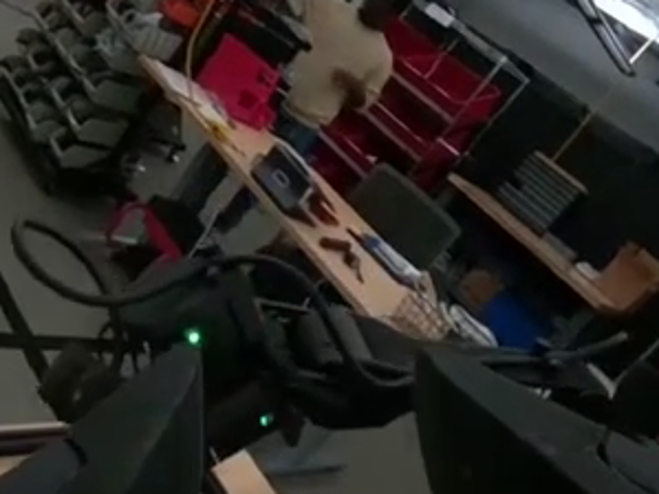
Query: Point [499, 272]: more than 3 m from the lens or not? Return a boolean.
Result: True
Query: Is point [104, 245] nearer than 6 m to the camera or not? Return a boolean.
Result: True
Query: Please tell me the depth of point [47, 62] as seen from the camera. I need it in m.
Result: Approximately 3.3 m.
